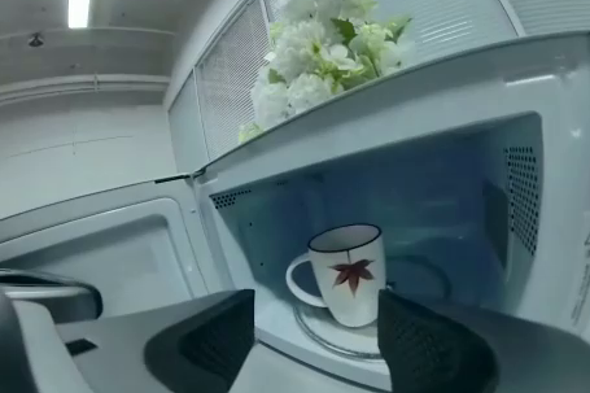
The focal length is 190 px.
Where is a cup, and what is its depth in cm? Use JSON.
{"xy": [346, 260], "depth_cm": 16.1}
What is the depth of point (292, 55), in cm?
12.3
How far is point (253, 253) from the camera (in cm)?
28.2
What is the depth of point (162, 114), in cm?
226.0
